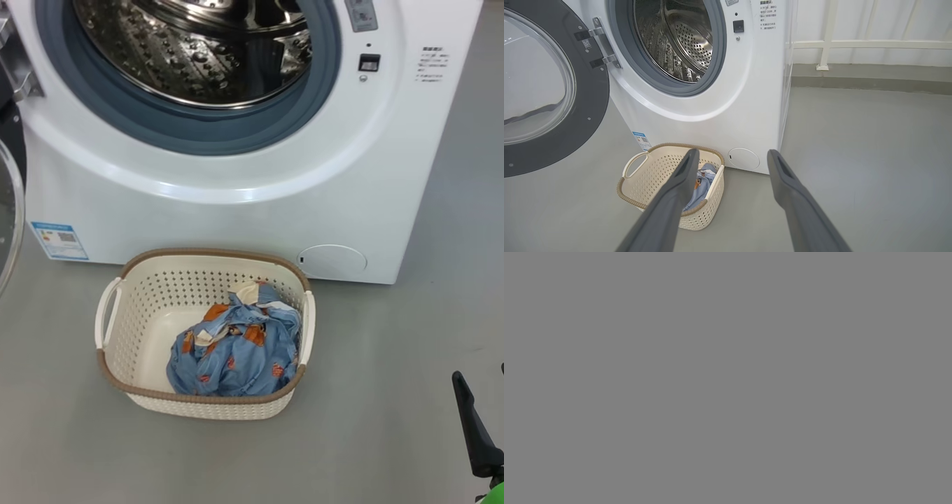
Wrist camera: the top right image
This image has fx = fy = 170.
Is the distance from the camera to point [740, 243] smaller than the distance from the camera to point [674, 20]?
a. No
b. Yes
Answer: b. Yes
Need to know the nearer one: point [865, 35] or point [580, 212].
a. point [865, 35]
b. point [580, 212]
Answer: b. point [580, 212]
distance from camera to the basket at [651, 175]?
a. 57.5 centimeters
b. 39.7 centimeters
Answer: a. 57.5 centimeters
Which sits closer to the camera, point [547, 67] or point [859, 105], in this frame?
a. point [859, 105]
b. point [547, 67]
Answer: b. point [547, 67]
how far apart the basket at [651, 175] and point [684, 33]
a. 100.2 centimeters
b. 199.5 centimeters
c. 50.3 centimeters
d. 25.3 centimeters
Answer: c. 50.3 centimeters
